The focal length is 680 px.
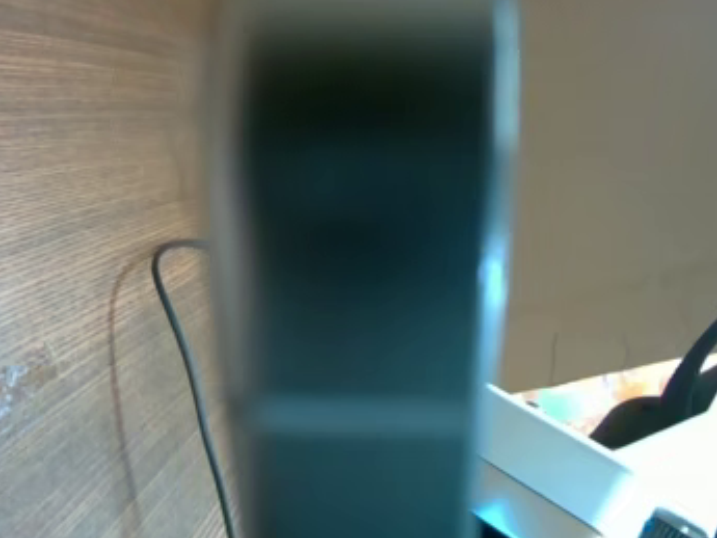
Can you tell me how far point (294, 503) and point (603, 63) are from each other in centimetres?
94.5

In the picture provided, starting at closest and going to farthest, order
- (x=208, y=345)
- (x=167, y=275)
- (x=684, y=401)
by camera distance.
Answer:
(x=684, y=401) → (x=167, y=275) → (x=208, y=345)

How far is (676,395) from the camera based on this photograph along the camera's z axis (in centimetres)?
20.4

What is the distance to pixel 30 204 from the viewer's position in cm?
31.1

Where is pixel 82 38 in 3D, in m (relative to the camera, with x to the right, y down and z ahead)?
(-0.155, -0.130, 0.384)

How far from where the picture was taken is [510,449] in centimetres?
12.6

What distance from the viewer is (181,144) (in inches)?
18.65

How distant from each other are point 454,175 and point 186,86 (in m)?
0.49

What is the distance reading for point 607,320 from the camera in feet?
3.25

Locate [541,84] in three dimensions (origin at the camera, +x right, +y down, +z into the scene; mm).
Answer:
(248, -250, 907)

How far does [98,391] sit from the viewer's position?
1.072 feet

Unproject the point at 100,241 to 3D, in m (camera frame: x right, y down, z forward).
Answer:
(-0.134, -0.014, 0.356)

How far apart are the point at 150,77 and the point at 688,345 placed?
2.832 ft

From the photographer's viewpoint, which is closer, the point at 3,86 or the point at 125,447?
the point at 3,86

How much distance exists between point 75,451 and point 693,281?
2.962 feet

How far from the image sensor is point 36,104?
332 millimetres

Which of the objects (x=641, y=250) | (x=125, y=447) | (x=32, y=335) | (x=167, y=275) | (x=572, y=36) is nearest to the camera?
(x=32, y=335)

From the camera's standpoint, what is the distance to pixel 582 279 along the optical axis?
97.6 centimetres

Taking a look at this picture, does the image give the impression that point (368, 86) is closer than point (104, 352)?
Yes

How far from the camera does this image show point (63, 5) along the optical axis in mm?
373

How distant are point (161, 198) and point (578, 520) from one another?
1.185ft

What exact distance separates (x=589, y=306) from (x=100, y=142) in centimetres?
78.8

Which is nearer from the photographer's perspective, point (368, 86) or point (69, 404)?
point (368, 86)
